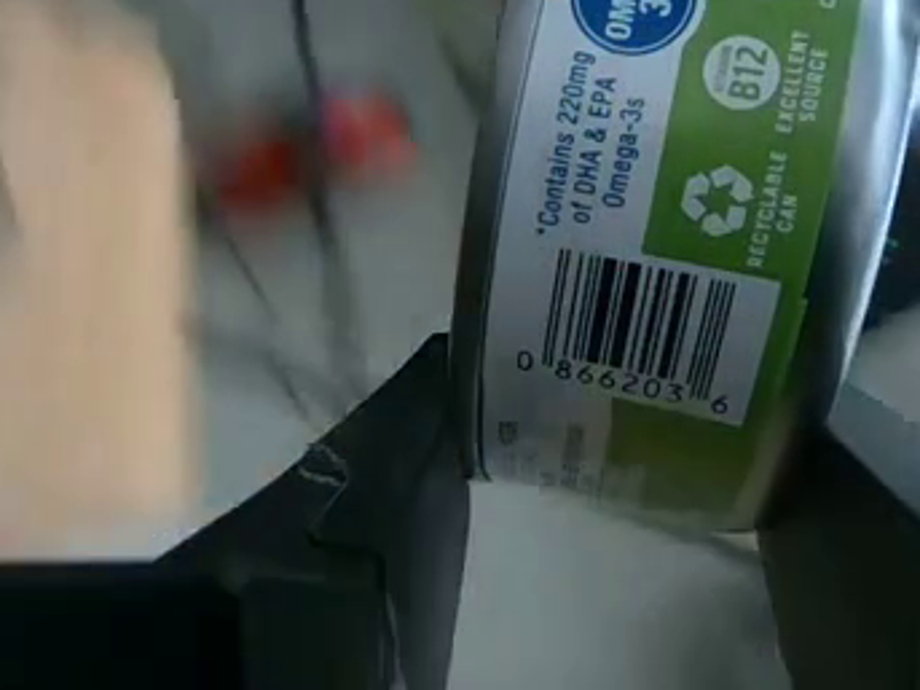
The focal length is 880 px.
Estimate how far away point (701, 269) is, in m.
0.075
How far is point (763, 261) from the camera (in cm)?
7.4
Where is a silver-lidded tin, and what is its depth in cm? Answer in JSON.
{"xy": [690, 154], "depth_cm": 7.4}
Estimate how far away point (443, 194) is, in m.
3.155
